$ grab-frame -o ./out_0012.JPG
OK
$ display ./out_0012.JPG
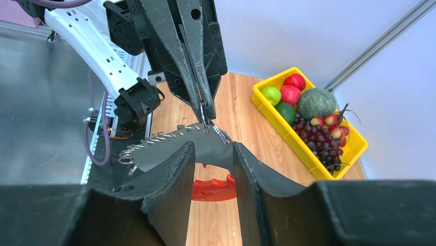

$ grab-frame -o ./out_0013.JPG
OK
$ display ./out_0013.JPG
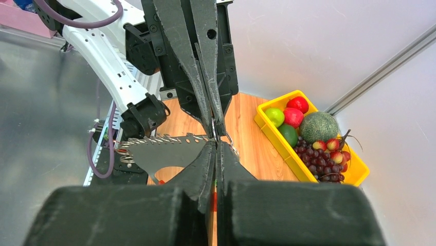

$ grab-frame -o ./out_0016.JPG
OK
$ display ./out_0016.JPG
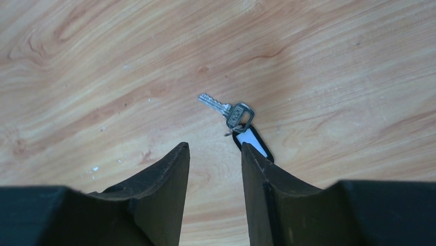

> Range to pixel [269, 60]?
0.177 meters
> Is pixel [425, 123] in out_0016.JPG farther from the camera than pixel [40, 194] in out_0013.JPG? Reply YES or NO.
NO
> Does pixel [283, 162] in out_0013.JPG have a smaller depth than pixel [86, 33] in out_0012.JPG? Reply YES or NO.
NO
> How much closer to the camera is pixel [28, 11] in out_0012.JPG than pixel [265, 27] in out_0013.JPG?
0.251 meters
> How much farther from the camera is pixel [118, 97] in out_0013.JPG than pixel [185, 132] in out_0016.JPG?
0.234 meters
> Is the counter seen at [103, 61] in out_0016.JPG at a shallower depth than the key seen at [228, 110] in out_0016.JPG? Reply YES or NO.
NO
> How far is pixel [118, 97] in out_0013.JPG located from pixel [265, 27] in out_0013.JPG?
0.467 meters
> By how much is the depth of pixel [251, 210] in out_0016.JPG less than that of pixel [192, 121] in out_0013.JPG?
0.564 meters
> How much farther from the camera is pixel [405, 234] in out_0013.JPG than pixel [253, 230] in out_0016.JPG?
0.533 meters
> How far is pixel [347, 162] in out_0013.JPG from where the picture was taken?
0.750 meters
